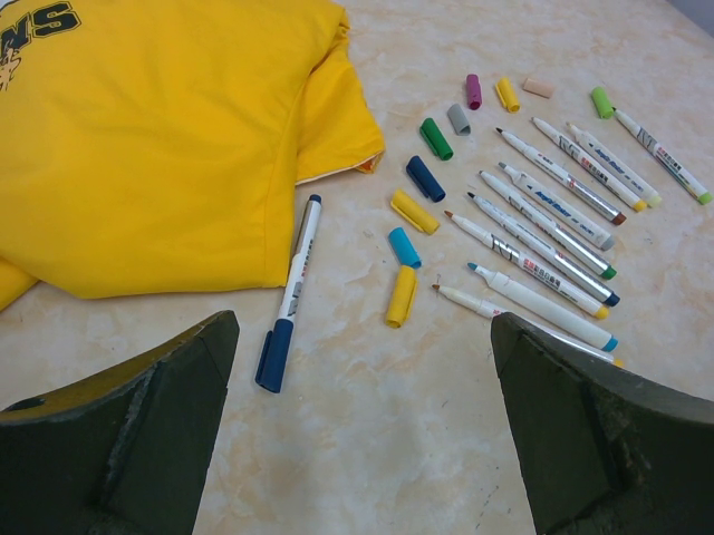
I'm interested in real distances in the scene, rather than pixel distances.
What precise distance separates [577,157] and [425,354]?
25.5 cm

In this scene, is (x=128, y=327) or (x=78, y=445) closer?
(x=78, y=445)

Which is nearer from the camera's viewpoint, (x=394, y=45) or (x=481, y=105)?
(x=481, y=105)

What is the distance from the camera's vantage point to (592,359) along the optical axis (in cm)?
10.0

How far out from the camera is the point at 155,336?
244 millimetres

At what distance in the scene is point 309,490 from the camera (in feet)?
0.715

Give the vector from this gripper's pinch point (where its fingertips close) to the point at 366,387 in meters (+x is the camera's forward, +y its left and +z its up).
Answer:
(0.103, -0.001, -0.050)

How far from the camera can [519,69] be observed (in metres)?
0.468

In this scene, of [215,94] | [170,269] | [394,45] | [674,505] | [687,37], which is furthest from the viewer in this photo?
[687,37]

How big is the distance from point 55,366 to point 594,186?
0.420m

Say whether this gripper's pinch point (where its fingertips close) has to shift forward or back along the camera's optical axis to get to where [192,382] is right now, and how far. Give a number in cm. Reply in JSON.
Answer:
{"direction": "back", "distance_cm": 3.7}

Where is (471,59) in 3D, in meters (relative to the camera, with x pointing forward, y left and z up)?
(0.460, -0.115, 0.222)

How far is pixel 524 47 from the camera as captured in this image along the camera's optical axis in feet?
1.630

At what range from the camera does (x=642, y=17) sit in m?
0.607

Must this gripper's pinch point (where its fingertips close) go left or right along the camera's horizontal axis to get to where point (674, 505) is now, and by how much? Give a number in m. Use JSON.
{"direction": "right", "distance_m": 0.045}

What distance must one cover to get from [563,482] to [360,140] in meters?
0.274

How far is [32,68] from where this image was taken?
0.250 meters

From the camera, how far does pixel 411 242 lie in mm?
304

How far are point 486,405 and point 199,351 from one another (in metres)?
0.195

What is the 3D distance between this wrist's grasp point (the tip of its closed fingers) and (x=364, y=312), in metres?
0.128

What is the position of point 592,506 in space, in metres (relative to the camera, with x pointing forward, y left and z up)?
(0.084, -0.045, -0.046)

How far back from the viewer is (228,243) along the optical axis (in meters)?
0.259

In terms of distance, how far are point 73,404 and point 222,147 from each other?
8.98 inches

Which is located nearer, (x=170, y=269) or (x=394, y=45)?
(x=170, y=269)

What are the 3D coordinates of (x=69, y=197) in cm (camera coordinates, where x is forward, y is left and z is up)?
(22.6, 15.3, 3.7)

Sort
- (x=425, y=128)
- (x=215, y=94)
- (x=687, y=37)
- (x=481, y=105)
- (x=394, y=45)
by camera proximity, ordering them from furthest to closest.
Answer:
(x=687, y=37) > (x=394, y=45) > (x=481, y=105) > (x=425, y=128) > (x=215, y=94)

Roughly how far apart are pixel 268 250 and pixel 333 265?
4.6cm
